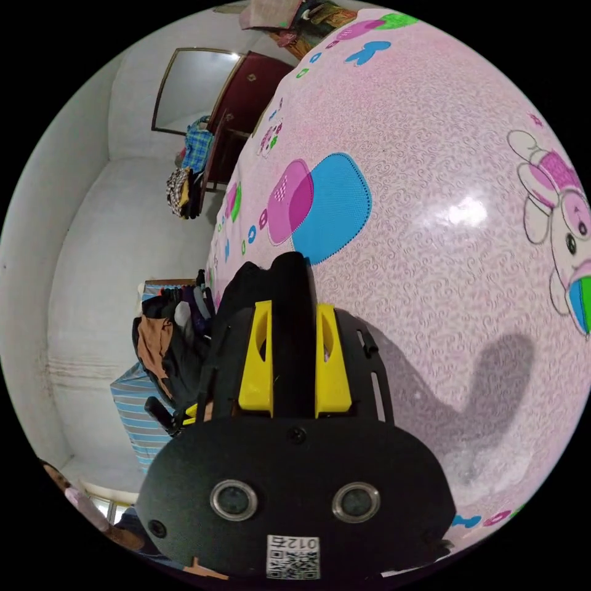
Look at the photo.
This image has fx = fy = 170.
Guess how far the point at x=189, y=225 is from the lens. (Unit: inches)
It's about 94 inches away.
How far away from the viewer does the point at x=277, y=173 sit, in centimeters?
30 centimeters, roughly.
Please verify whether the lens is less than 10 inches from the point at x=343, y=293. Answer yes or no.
yes
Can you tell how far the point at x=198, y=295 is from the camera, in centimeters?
Somewhere near 106 centimeters.
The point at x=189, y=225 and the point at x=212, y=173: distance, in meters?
~1.04 meters
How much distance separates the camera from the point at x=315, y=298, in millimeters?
225 millimeters from the camera.
